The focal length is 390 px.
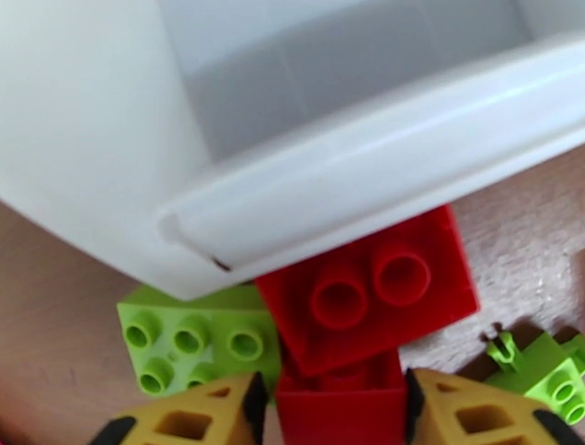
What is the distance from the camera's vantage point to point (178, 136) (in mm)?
88

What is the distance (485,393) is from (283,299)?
0.050 m

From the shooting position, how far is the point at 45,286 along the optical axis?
0.126m

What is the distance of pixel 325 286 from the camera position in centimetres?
8.3

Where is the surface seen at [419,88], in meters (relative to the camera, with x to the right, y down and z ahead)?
(0.020, -0.021, 0.055)

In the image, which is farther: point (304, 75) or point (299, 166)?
point (304, 75)

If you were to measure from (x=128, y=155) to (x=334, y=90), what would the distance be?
0.183 ft

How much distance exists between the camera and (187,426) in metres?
0.072

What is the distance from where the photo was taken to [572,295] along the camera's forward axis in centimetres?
10.1

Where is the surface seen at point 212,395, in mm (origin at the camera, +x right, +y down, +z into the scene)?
(-18, 38, 77)

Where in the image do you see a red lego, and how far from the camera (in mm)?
(366, 292), 87 mm

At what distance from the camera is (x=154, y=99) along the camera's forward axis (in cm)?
8.1

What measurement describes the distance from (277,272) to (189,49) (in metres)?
0.065

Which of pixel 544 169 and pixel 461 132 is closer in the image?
pixel 461 132

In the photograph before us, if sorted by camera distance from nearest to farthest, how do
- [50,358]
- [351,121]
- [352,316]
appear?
[351,121] < [352,316] < [50,358]

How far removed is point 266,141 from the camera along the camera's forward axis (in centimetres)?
10.1

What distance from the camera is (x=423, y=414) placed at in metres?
0.072

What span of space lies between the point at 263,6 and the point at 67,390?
0.560 ft
